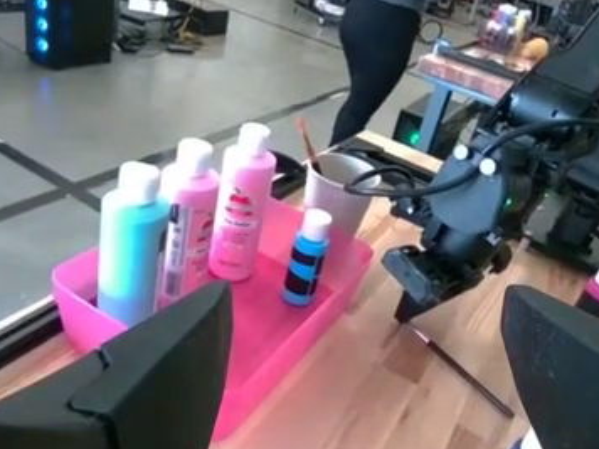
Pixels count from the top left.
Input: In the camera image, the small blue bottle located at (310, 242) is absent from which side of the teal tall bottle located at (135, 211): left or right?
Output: left
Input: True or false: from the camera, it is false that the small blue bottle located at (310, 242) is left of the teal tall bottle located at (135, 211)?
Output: true
